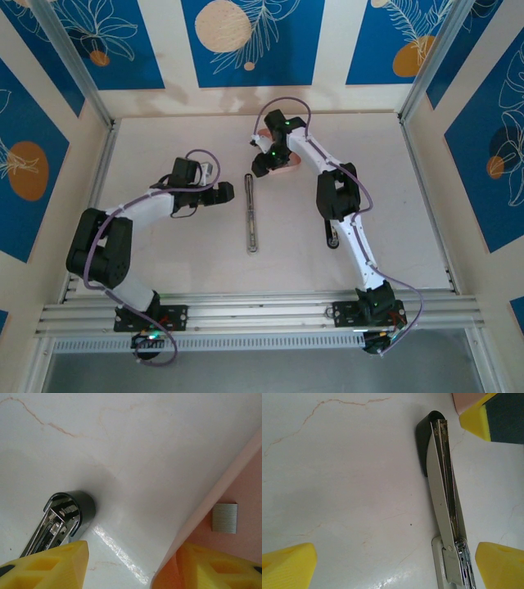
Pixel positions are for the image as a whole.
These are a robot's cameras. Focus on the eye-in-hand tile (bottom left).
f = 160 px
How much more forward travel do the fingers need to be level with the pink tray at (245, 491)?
1.0 cm.
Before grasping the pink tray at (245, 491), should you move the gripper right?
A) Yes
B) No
A) Yes
